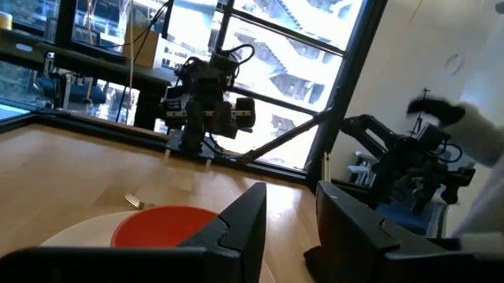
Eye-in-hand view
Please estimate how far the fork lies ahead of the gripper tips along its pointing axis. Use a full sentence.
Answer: The gripper's remaining advance to be level with the fork is 315 millimeters.
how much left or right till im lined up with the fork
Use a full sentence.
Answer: Relative to the jaws, the side-to-side position of the fork is 234 millimeters to the left.
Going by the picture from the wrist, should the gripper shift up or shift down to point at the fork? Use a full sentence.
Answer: To point right at the fork, the image-frame shift for the gripper is down.
